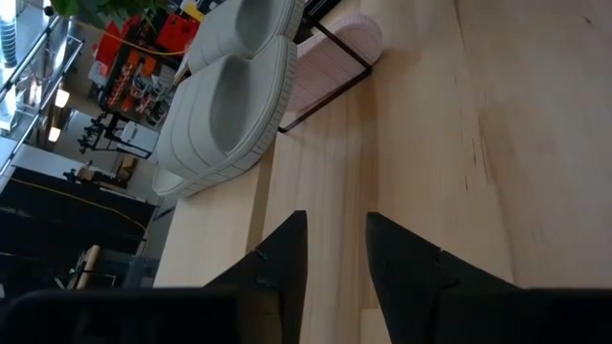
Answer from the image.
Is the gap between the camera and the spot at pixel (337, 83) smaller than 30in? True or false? true
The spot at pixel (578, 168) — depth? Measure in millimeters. The depth is 208mm.
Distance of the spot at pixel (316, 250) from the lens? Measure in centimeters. 37.1cm.
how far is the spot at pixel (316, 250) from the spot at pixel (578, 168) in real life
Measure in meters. Around 0.256m, point to point.
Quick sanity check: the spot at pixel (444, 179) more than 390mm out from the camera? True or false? false
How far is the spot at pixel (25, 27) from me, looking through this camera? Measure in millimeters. Depth: 3826mm.
